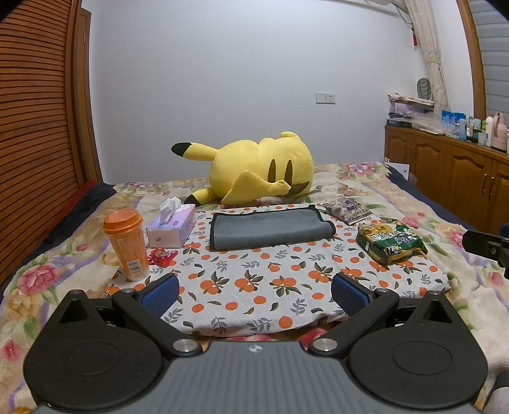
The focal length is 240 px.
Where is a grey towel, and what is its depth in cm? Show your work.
Position in the image: (257, 229)
Opposite edges: (210, 232), (331, 222)
Span in the image = sqrt((331 - 210)^2 + (232 - 222)^2) = 121 px
Real span ≈ 30.7 cm
Depth = focal length * real span / span in the image = 240 * 30.7 / 121 = 60.9 cm
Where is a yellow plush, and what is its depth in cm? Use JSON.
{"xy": [248, 170], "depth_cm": 73.7}
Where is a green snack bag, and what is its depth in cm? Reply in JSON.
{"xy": [387, 242], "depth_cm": 45.8}
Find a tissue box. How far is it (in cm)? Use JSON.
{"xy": [172, 235], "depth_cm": 54.1}
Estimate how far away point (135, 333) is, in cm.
6.0
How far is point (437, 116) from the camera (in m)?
1.360
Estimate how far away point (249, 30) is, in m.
1.433
